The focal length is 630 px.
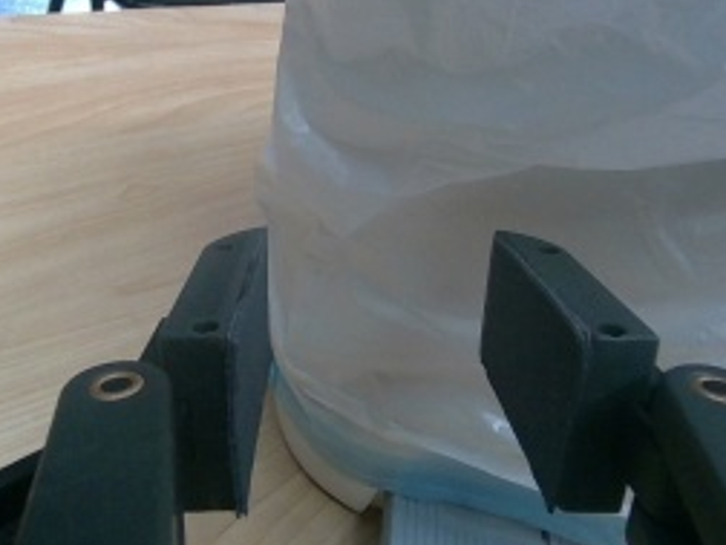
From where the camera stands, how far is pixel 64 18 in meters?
0.41

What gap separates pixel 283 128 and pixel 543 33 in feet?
0.20

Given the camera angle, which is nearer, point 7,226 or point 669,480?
point 669,480

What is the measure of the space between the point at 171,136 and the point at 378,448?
0.24 metres

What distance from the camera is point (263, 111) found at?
0.40 m

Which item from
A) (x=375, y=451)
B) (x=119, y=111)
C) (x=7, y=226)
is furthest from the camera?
(x=119, y=111)

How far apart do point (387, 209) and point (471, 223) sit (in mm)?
24

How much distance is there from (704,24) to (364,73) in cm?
5.5

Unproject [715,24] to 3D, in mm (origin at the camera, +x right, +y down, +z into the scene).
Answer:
(40, -28, 73)

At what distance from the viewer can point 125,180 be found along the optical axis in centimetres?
30.6

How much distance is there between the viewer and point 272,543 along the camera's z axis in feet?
0.66

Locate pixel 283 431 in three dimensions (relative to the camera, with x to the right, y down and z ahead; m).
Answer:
(-0.029, 0.057, 0.223)

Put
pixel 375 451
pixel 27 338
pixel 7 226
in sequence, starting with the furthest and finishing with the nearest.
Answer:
pixel 7 226 → pixel 27 338 → pixel 375 451

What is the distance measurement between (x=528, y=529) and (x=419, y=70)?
15.5 centimetres

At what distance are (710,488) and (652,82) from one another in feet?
0.16

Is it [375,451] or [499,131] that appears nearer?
[499,131]

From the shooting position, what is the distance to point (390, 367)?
155 mm

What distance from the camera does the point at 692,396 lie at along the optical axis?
2.75 inches

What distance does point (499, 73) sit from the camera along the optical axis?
9.6 cm

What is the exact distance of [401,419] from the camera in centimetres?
16.3

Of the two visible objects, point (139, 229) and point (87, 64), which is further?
point (87, 64)

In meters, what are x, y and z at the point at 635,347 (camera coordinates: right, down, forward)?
(0.032, 0.009, 0.075)

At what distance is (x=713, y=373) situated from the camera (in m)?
0.07
